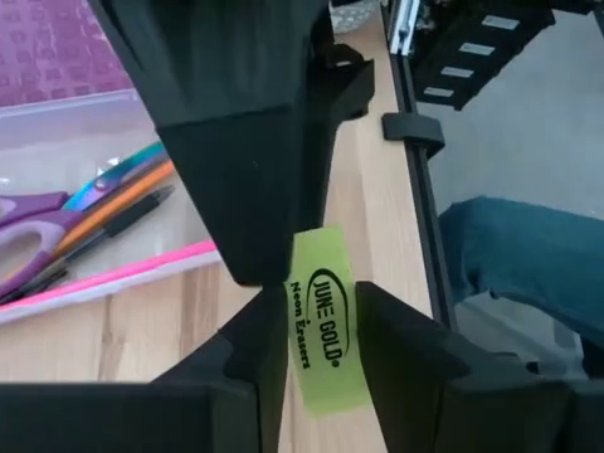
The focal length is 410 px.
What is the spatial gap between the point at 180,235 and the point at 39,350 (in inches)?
4.18

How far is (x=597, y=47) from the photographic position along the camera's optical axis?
1.59m

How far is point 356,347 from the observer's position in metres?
0.10

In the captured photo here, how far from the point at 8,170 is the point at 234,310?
0.574 ft

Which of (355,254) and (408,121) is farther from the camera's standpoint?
(408,121)

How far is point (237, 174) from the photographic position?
0.08 meters

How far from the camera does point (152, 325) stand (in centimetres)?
25.0

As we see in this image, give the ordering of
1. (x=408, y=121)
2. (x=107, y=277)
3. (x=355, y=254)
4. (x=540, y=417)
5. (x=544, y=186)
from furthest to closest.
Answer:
1. (x=544, y=186)
2. (x=408, y=121)
3. (x=355, y=254)
4. (x=107, y=277)
5. (x=540, y=417)

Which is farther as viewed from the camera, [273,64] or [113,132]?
[113,132]

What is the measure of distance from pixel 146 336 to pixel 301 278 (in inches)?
7.16

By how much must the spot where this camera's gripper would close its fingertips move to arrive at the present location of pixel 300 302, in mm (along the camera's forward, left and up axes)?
(-8, 6, 1)

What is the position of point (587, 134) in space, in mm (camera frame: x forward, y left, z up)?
(1401, -959, 312)

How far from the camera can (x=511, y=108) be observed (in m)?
1.36

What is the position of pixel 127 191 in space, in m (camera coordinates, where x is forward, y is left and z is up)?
(0.265, 0.115, 0.023)

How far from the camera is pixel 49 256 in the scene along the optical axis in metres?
0.24

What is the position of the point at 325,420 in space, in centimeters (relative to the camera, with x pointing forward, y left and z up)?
(25.5, -1.4, -12.2)

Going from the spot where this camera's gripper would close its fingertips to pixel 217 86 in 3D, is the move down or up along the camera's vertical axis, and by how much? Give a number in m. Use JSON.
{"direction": "up", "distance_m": 0.046}

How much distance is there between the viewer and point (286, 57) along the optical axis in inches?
2.82

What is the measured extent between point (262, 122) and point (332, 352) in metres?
0.06

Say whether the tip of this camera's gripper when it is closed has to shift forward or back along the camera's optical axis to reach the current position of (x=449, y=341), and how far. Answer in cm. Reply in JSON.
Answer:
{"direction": "back", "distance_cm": 3.8}

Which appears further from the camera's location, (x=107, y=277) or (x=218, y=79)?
(x=107, y=277)

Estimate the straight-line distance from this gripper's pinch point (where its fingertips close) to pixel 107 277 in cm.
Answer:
17.9

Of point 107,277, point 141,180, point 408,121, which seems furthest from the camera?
point 408,121

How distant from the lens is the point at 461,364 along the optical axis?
63mm

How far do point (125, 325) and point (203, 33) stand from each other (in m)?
0.22

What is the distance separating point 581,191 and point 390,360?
150.0cm

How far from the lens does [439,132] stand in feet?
1.15
